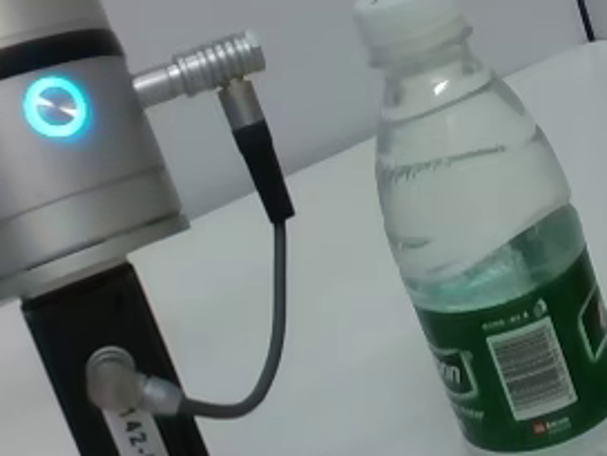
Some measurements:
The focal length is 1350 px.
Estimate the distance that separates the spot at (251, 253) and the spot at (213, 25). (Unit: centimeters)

17.3 cm

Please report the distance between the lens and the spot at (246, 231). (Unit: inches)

32.8 in

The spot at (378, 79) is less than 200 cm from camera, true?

yes

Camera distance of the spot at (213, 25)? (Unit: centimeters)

88.2 cm

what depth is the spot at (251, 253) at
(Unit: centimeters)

79.2 cm

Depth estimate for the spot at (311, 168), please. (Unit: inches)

35.4 in

